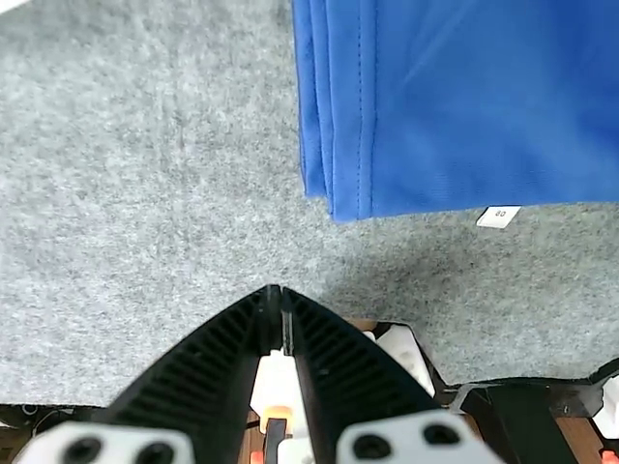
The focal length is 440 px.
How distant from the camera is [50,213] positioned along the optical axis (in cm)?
19.3

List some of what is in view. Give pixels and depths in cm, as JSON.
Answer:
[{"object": "small white label", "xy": [500, 217], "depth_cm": 20.0}]

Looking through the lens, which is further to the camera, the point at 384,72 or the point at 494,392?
the point at 494,392

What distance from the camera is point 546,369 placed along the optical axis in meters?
0.267

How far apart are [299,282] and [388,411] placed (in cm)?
13.8

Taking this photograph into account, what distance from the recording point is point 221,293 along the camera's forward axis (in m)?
0.224

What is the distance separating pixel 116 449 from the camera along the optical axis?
0.071m

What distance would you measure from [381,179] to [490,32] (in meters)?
0.063

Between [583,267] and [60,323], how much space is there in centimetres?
27.2

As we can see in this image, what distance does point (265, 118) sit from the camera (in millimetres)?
171

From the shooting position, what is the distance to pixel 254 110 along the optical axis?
169 millimetres

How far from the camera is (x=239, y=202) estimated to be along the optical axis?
193mm

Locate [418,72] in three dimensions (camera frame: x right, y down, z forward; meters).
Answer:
(0.043, -0.055, 0.157)

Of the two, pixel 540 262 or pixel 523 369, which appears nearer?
pixel 540 262

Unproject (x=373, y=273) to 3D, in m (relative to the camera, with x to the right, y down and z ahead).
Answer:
(0.037, 0.023, 0.218)

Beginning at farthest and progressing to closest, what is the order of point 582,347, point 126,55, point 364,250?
point 582,347 > point 364,250 > point 126,55

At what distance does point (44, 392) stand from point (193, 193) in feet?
0.612

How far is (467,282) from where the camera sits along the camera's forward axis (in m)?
0.223
